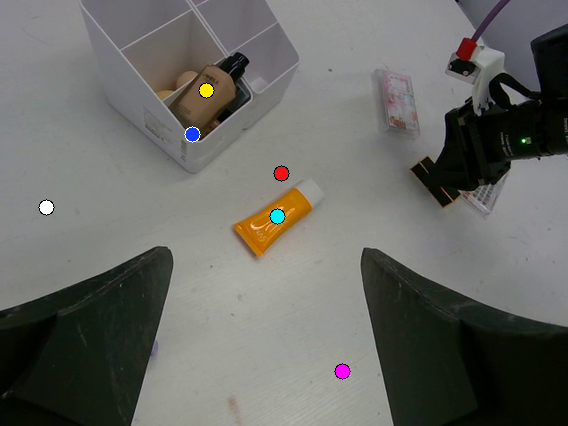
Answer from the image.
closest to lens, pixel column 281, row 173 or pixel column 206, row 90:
pixel column 206, row 90
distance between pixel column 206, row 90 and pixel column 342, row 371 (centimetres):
32.4
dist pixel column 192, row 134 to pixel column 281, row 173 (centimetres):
13.2
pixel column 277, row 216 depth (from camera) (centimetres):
40.0
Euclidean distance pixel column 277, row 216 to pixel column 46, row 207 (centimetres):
24.1
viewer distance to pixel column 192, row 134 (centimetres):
35.5
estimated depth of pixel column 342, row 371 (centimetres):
37.3
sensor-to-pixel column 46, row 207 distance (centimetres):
35.2
